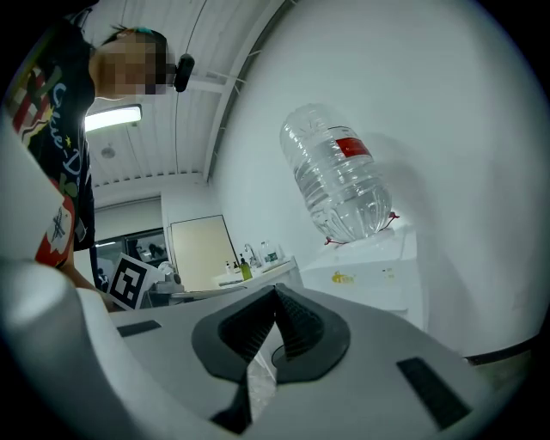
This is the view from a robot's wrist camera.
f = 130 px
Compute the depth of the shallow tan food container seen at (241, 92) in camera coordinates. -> No shallow tan food container in view, so I can't say.
What distance separates the spot at (207, 145) from the camera? -> About 197.5 cm.
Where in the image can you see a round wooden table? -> I don't see any round wooden table in this image.
Locate a bottle with one point. -> (339, 176)
